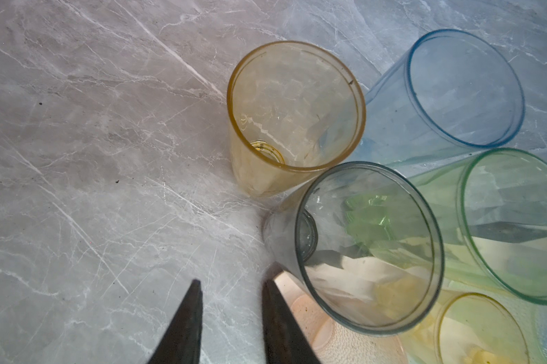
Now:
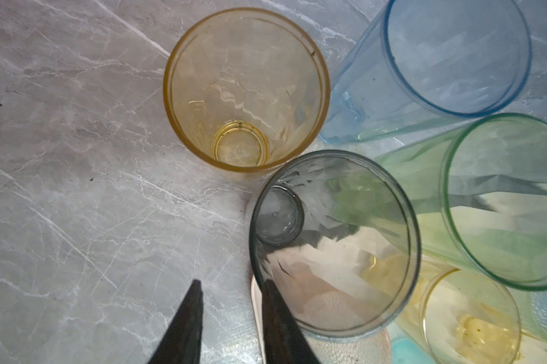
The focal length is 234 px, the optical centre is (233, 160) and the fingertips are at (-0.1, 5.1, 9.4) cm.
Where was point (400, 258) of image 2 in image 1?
[418, 276]
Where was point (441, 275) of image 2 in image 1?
[452, 299]
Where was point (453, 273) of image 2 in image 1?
[464, 298]
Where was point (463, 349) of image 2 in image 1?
out of view
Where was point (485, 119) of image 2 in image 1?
[491, 151]
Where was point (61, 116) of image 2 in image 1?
[96, 120]
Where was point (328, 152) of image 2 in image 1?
[363, 164]
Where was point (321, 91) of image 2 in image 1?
[357, 113]
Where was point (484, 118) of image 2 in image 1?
[491, 150]
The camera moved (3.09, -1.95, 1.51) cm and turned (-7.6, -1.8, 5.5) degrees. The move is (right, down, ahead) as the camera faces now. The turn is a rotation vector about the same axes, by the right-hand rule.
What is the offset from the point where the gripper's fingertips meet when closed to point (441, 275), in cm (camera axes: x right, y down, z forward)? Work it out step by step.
In image 1: (452, 299)
Lens distortion: small, but non-square pixels can throw off triangulation
Depth ≈ 17.2 cm
Right of the camera ≈ 15.3 cm
Down from the camera ≈ 7.9 cm
Offset = (right, down, depth) − fingertips = (15.3, 7.9, 17.2) − (-0.1, 5.1, 9.4) = (15.4, 2.8, 7.8) cm
Between the fingers? no
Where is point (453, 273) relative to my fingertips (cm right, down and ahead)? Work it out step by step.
In image 1: (464, 298)
Lens distortion: small, but non-square pixels can throw off triangulation
Depth ≈ 17.2 cm
Right of the camera ≈ 16.2 cm
Down from the camera ≈ 7.8 cm
Offset = (right, down, depth) − fingertips = (16.2, 7.8, 17.2) − (-0.1, 5.1, 9.4) = (16.3, 2.7, 7.8) cm
Between the fingers? no
